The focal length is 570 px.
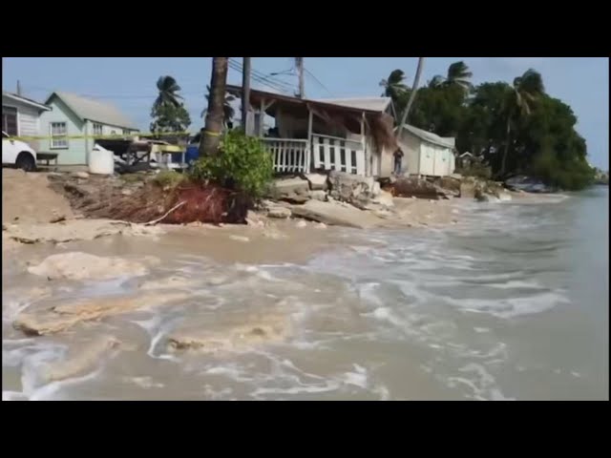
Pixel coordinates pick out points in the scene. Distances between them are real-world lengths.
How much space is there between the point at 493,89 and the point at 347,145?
3103 cm

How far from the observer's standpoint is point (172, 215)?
1086 centimetres

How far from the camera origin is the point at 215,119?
12328 mm

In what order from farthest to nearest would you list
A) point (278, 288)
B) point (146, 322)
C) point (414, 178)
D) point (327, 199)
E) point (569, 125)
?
point (569, 125) → point (414, 178) → point (327, 199) → point (278, 288) → point (146, 322)

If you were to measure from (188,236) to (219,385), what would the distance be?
6.13 m

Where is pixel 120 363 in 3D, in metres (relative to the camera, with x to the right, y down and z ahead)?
(-1.37, 1.00, 4.26)

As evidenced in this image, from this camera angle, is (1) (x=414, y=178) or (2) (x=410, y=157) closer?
(1) (x=414, y=178)

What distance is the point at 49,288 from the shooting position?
6008mm

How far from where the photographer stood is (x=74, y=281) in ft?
20.9

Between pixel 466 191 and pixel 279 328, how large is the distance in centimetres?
2511

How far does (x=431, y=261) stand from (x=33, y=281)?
19.1 feet

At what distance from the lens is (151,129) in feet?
162

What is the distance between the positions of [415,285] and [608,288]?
3.27m

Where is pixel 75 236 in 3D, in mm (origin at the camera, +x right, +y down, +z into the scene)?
(-3470, 108, 8672)

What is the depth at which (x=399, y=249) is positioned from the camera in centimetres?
1055

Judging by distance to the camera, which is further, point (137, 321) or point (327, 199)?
point (327, 199)

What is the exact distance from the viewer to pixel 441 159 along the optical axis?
117 ft

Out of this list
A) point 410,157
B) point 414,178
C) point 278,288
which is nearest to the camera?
point 278,288

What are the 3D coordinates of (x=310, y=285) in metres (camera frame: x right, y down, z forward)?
(0.06, 0.69, 6.99)

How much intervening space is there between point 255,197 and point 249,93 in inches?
271

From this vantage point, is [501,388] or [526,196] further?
[526,196]

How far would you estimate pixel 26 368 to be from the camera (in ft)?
13.2

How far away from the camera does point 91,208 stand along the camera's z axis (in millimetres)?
10578
